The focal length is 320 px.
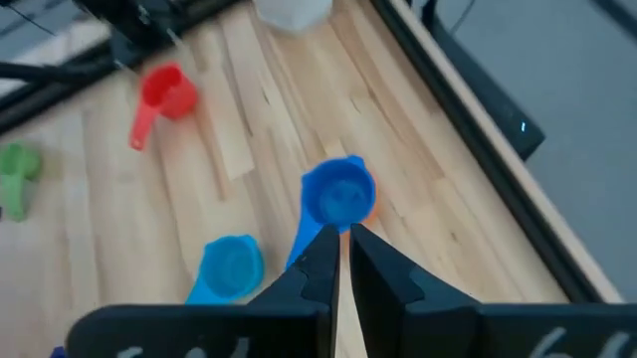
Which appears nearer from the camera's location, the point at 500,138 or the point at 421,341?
the point at 421,341

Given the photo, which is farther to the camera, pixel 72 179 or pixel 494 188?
pixel 72 179

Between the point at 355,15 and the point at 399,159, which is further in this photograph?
the point at 355,15

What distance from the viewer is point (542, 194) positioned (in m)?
0.342

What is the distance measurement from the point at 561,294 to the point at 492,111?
0.537 m

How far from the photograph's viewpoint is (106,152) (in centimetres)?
52.8

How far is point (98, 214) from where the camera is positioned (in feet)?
1.613

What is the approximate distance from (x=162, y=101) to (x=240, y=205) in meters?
0.197

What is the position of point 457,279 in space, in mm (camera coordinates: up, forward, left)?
(-107, 341, -153)

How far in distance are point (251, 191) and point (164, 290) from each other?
174 mm

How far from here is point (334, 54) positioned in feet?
1.554

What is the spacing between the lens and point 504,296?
1.070ft

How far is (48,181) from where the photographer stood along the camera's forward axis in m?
0.542

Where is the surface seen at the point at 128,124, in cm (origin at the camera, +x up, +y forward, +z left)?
(9.2, 53.5, 31.2)

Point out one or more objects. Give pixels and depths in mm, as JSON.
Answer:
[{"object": "orange cup", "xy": [374, 213], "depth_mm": 386}]

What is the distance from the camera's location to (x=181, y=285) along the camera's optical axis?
418 mm

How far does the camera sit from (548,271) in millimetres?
323

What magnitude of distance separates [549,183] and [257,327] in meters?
1.382
